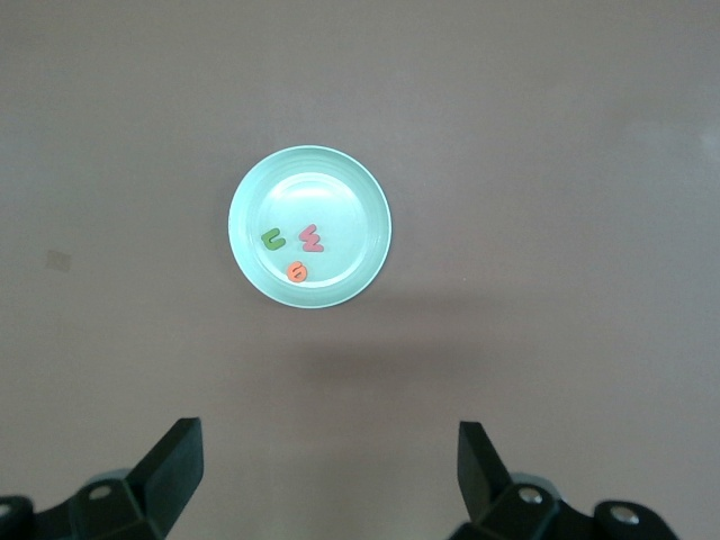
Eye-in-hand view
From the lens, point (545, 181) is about 0.55 m away.
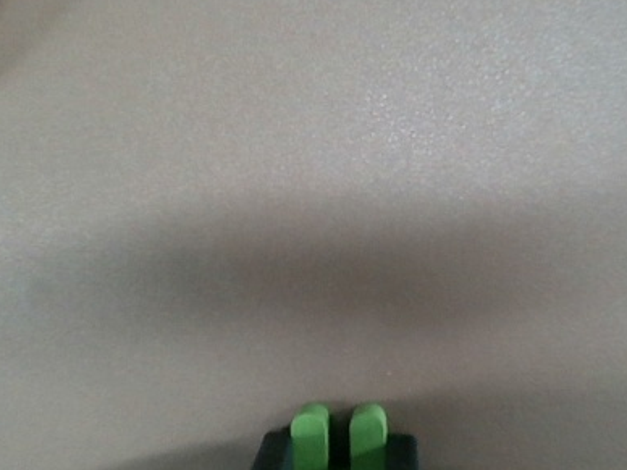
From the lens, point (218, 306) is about 0.16 m away.
